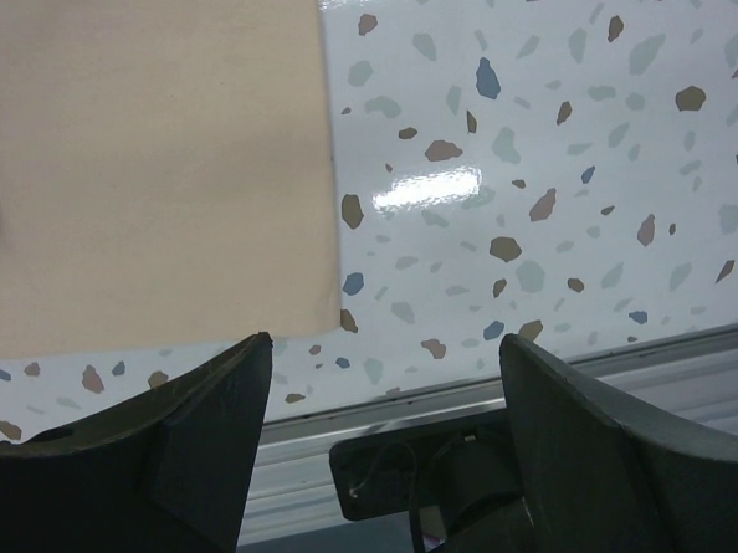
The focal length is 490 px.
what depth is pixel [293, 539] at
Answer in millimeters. ~376 millimeters
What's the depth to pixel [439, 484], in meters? ~0.321 meters
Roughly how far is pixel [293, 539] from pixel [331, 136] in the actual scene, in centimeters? ~30.4 centimeters
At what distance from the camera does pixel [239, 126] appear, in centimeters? ~25.9 centimeters
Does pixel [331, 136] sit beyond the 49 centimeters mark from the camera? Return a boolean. False
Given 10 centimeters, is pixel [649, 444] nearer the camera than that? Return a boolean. True
